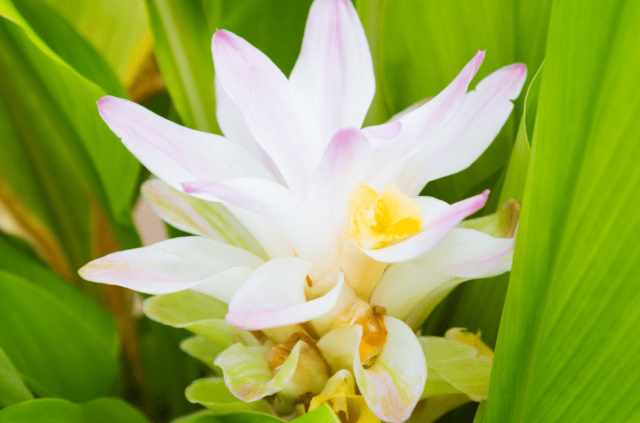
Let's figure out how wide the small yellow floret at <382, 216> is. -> 0.017m
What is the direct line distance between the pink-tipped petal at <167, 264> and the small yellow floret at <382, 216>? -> 0.053m
